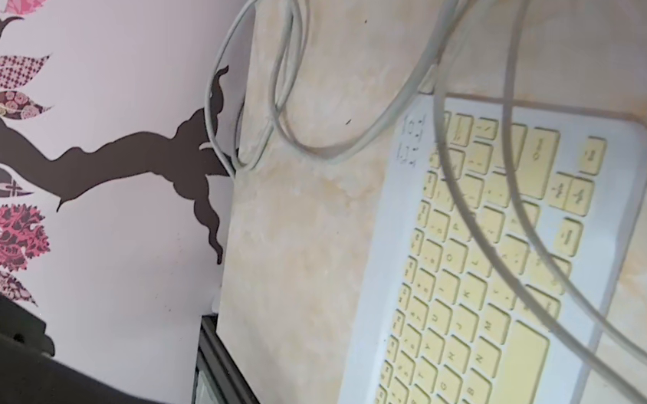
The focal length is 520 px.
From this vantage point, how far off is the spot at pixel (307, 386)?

Roughly 0.455 m.

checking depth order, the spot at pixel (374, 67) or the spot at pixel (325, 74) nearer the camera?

Closer: the spot at pixel (374, 67)

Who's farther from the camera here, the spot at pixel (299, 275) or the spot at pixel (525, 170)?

The spot at pixel (299, 275) is further away.

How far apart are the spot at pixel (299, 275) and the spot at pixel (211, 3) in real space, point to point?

It's about 0.368 m.

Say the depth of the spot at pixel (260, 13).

0.603 m.

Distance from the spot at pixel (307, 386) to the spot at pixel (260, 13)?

The distance is about 0.387 m.

